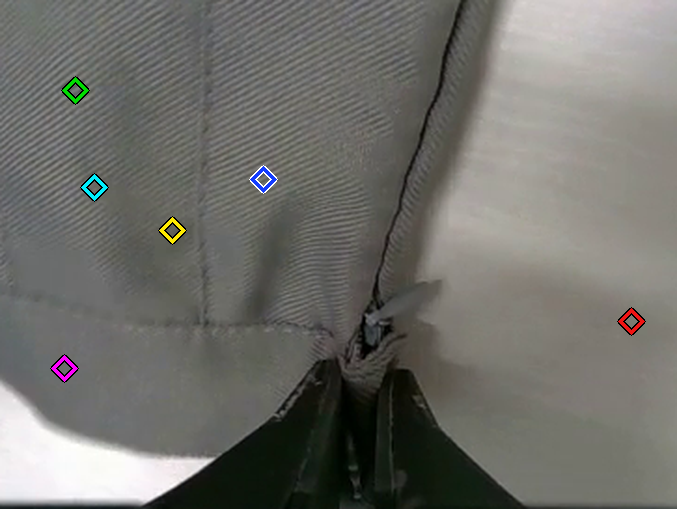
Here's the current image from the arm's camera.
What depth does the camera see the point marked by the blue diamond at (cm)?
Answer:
14.0
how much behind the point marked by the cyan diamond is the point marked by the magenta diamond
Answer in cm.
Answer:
3.4
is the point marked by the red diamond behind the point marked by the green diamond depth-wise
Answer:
No.
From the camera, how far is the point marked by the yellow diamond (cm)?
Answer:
15.3
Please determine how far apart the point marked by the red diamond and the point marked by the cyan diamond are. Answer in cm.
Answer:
10.8
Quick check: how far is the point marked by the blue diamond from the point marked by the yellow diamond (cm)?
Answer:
2.6
